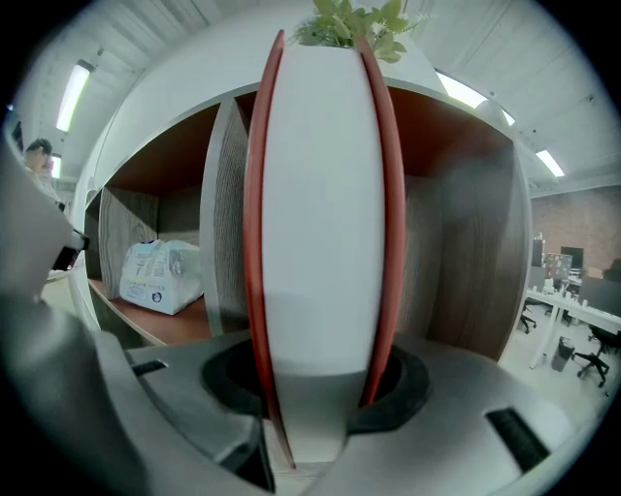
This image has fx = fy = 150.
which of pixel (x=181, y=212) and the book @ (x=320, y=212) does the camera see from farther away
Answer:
Pixel (x=181, y=212) is deeper.
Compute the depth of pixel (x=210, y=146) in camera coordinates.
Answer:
I'd say 7.2 cm.
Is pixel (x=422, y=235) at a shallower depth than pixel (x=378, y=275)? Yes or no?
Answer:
No.
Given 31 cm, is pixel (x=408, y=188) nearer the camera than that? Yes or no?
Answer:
Yes.
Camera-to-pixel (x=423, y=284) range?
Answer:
It's about 18.5 cm away.
